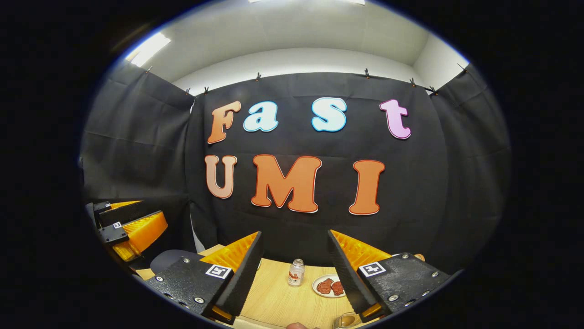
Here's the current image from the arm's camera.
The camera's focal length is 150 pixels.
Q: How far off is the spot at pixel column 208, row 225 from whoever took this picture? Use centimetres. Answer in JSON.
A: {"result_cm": 96.5}
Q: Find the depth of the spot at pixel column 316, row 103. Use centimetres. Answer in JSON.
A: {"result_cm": 74.6}
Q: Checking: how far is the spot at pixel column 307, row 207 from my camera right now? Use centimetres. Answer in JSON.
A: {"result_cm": 70.5}
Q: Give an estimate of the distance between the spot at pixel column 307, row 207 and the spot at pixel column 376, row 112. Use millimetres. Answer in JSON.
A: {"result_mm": 703}
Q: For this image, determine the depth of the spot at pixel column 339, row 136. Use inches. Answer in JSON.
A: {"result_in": 27.7}
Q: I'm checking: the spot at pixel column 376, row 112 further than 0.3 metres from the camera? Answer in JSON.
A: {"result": true}
